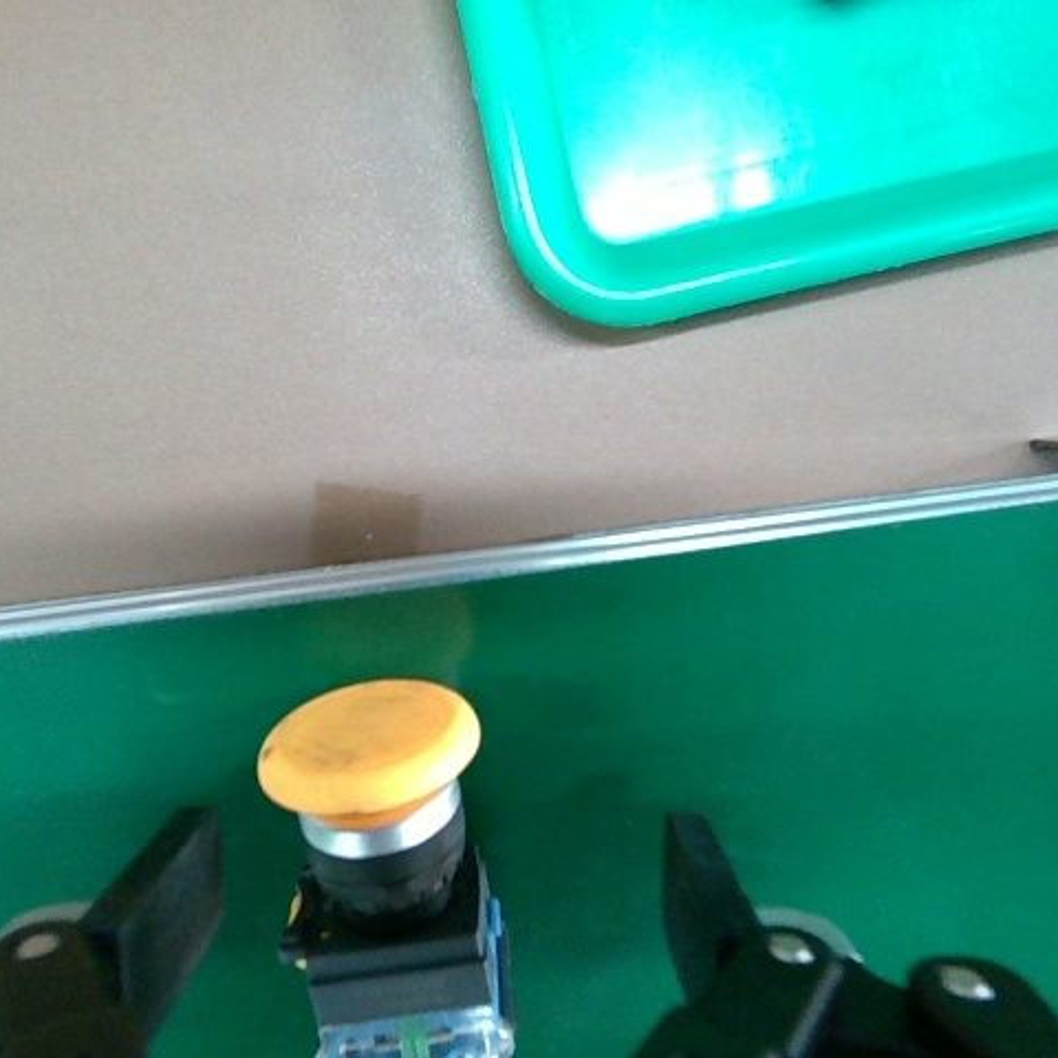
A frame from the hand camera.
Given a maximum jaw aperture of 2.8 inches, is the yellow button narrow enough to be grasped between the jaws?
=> yep
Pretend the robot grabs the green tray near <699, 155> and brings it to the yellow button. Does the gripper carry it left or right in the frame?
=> left
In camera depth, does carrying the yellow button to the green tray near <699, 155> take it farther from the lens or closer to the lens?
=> farther
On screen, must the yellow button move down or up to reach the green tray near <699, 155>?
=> up
